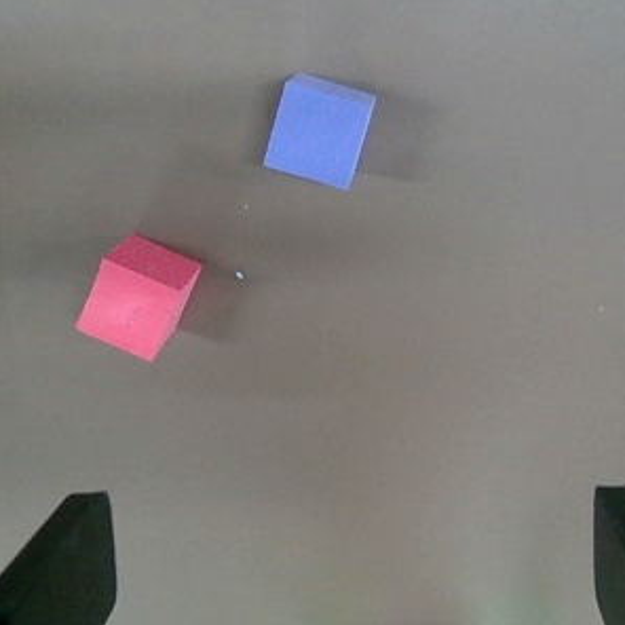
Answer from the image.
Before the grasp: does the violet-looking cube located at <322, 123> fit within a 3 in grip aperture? yes
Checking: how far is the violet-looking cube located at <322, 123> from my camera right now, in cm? Roughly 54.7 cm from the viewpoint.
